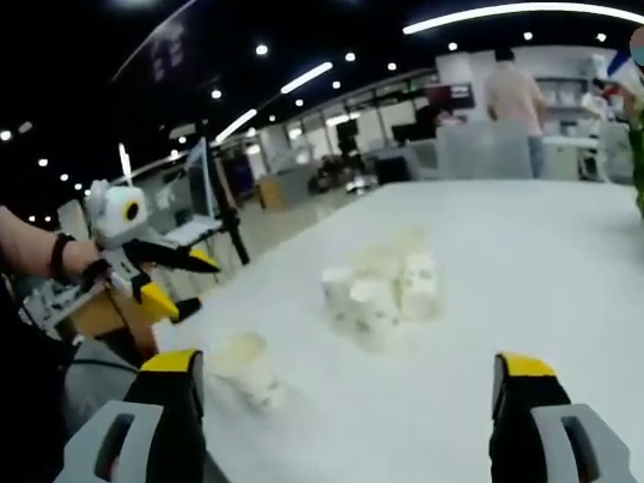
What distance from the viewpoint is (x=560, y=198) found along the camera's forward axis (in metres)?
0.523

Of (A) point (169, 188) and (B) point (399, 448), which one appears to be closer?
(B) point (399, 448)

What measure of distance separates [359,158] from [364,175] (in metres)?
0.396

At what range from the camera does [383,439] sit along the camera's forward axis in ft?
0.610

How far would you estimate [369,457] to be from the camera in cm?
17.1

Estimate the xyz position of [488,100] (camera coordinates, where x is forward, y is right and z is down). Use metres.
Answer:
(1.658, 1.461, -1.291)

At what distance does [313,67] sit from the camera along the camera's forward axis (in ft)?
13.079

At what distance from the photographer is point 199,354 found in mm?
103

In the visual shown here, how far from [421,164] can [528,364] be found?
7.434 feet

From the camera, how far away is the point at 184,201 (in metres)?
5.396

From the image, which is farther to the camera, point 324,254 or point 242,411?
point 324,254

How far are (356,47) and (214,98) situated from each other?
9.174ft

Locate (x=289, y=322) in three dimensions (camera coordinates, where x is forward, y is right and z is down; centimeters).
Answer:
(42.2, -5.8, 14.0)

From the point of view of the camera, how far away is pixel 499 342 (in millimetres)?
237

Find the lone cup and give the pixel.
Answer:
[247,368]

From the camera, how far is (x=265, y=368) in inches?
9.00

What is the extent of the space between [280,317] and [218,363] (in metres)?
0.215

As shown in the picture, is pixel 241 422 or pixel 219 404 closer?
pixel 241 422
